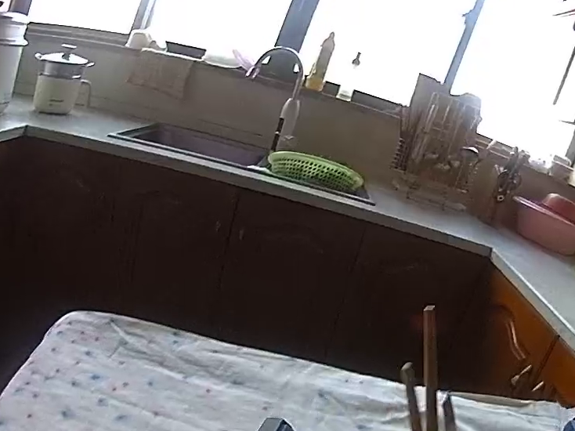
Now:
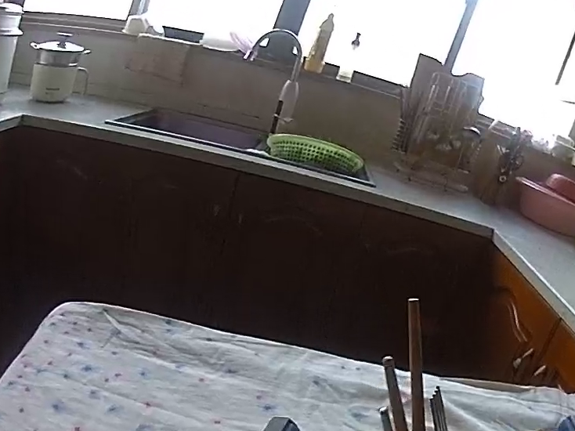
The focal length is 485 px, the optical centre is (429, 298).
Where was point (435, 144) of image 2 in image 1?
[434, 163]
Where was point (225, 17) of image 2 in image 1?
[227, 35]
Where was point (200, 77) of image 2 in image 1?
[201, 93]
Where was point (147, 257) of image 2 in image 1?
[148, 271]
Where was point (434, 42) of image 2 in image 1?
[433, 62]
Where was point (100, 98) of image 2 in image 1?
[102, 111]
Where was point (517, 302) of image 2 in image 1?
[515, 319]
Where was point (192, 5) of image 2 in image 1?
[195, 21]
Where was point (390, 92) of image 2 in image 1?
[390, 112]
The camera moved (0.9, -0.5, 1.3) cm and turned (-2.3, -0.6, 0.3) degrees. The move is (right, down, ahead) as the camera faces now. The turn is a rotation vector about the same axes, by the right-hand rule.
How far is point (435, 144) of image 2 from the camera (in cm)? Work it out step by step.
In image 1: (434, 163)
Lens distortion: small
Corrected for the turn = (434, 163) rotated by (2.3, 0.6, -0.3) degrees = (438, 142)
Shift in x = 438 - 435 = 3 px, too small to triangulate
Estimated depth ~ 156.8 cm
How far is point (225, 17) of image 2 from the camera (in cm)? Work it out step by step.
In image 1: (227, 35)
Lens distortion: too large to triangulate
Estimated depth ~ 136.3 cm
